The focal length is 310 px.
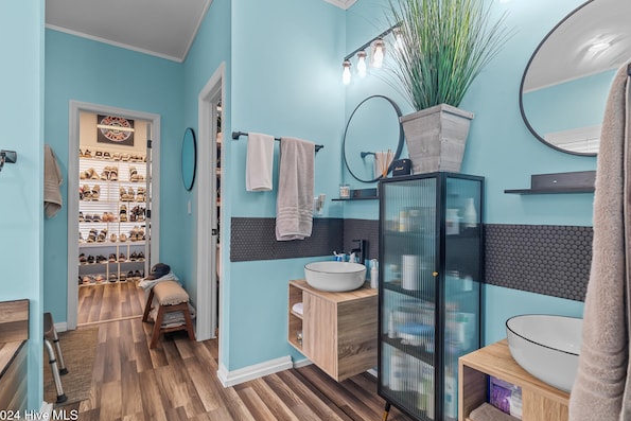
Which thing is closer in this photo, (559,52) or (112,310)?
(559,52)

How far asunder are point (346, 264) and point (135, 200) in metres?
4.46

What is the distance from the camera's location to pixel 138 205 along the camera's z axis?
534 centimetres

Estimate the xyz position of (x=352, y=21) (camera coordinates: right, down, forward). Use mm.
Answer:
(295, -1493, 2468)

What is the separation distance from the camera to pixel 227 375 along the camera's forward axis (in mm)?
2086

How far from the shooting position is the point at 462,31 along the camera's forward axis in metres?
1.45

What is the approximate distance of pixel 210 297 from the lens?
2.88 metres

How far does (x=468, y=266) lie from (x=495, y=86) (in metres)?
0.89

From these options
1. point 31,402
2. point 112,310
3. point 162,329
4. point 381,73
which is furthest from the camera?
point 112,310

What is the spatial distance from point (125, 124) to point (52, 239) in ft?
9.26

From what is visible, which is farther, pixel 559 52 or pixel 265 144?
pixel 265 144

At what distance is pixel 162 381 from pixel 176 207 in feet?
6.72

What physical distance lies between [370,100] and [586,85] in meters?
1.28

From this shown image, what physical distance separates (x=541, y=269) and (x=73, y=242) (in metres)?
3.78

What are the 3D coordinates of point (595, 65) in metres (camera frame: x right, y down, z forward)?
(1.08, -0.56, 1.19)

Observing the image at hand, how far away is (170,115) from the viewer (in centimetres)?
363

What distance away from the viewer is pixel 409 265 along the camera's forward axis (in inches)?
62.3

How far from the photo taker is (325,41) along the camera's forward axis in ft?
8.11

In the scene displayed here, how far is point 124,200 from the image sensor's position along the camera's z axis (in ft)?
17.1

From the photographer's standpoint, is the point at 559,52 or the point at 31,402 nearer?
the point at 559,52

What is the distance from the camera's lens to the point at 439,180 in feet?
4.64

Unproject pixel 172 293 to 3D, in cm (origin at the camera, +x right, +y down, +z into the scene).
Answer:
(-123, 71, 272)

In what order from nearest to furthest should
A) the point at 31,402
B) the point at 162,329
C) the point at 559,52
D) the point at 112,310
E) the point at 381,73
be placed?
the point at 559,52, the point at 31,402, the point at 381,73, the point at 162,329, the point at 112,310
